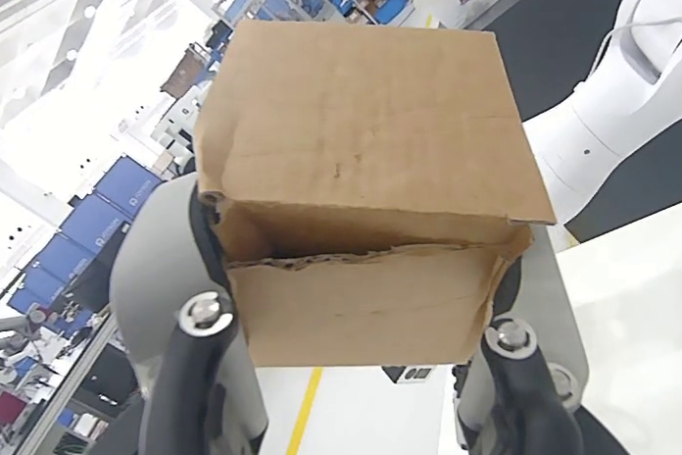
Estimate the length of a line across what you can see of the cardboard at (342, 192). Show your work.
True span ≈ 7.4 cm
Opposite edges: (200, 192), (545, 192)
Apparent span = 545 - 200 = 345 px
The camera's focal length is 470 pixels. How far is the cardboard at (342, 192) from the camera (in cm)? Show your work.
Depth = focal length × true span / apparent span = 470 × 7.4 / 345 = 10.1 cm
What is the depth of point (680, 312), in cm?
58.6
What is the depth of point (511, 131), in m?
0.116
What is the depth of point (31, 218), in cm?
637.1
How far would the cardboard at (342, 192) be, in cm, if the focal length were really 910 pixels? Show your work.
Depth = focal length × true span / apparent span = 910 × 7.4 / 345 = 19.5 cm
